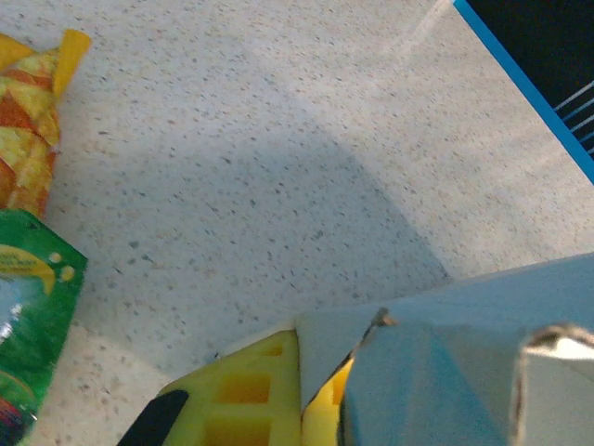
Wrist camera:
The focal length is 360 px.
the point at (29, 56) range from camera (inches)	6.7
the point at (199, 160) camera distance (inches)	8.7
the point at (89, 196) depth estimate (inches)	7.2
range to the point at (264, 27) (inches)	12.0
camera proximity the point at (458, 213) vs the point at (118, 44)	point at (118, 44)
